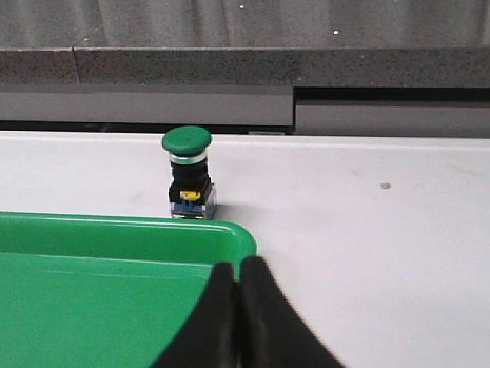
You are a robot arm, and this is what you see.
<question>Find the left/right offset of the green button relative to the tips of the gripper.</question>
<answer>1.6 inches to the left</answer>
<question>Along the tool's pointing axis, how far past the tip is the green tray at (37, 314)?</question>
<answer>7.4 inches</answer>
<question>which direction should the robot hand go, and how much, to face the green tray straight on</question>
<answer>5.3 inches to the left and 5.8 inches down</answer>
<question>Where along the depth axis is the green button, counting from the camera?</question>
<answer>15.3 inches</answer>
